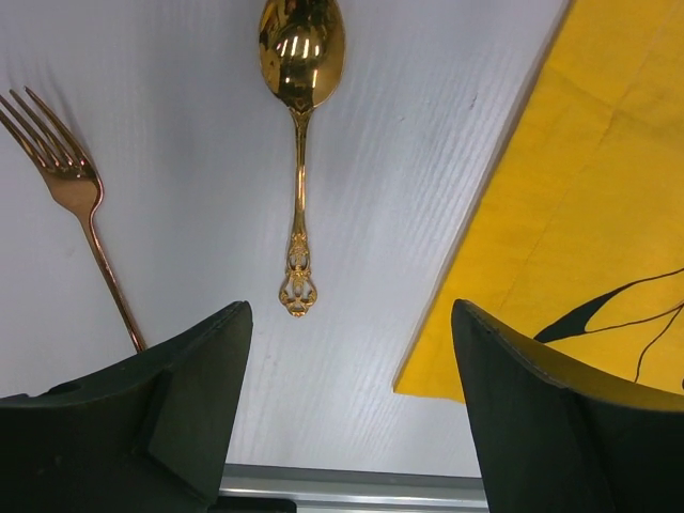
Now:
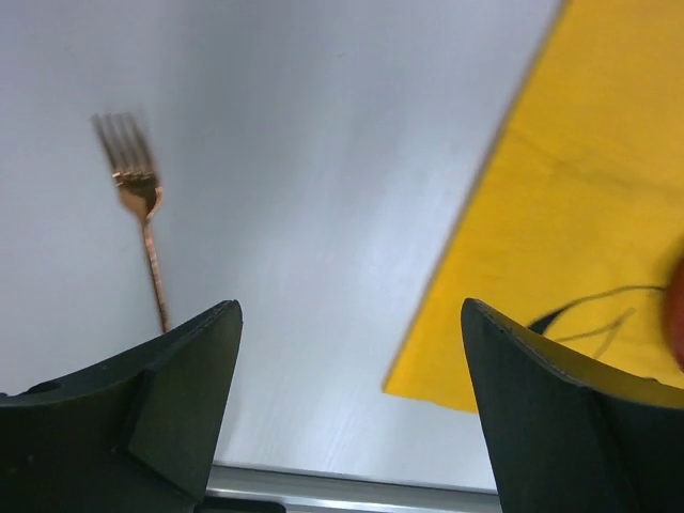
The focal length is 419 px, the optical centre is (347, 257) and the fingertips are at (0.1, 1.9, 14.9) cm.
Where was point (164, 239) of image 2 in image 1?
[116, 240]
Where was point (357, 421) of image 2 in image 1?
[367, 421]
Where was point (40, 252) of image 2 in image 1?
out of view
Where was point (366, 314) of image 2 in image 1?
[369, 311]
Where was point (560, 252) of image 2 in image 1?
[613, 227]
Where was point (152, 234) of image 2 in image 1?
[99, 236]
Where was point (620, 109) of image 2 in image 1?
out of view
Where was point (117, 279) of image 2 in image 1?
[69, 288]
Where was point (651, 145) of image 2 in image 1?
out of view
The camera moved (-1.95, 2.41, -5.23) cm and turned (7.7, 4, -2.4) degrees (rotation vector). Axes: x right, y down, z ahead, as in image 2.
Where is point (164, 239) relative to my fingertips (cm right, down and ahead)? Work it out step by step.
Same point in image 1: (116, 240)
Lens distortion: small
Without the rotation = (116, 240) rotated by (-7.7, -4, 2.4) degrees = (75, 286)
Parallax in x = 75 - 164 = -89 px
Pixels from centre = 75 - 347 = -272 px
Depth = (focal length × move right - pixels from centre × move ahead) / parallax = (419 × (-1.95) - (-272) × (-5.23)) / (-89) = (-817.05 - 1422.56) / (-89) = -2239.61 / (-89) = 25.2 cm
Right of the camera = (x - centre x) × depth / focal length = (164 - 347) × 25.2 / 419 = -11.0 cm
Down from the camera = (y - centre y) × depth / focal length = (239 - 257) × 25.2 / 419 = -1.1 cm
From the fingertips = (right, down, depth) - fingertips = (-11.0, -1.1, 25.2) - (0.1, 1.9, 14.9) = (-11.1, -3.0, 10.3) cm
Would the fingertips close on that exact spot? no
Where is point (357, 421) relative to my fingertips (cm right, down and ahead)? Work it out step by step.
Same point in image 1: (367, 421)
Lens distortion: small
Without the rotation = (367, 421) rotated by (-7.7, -4, 2.4) degrees = (329, 490)
Parallax in y = 490 - 421 = 69 px
Pixels from centre = 490 - 257 = 233 px
Depth = (focal length × move down - pixels from centre × move ahead) / parallax = (419 × 2.41 - 233 × (-5.23)) / 69 = (1009.79 - (-1218.59)) / 69 = 2228.38 / 69 = 32.3 cm
Right of the camera ≈ 0.8 cm
Down from the camera ≈ 12.8 cm
From the fingertips = (right, down, depth) - fingertips = (0.8, 12.8, 32.3) - (0.1, 1.9, 14.9) = (0.7, 10.9, 17.4) cm
Would the fingertips close on that exact spot? no
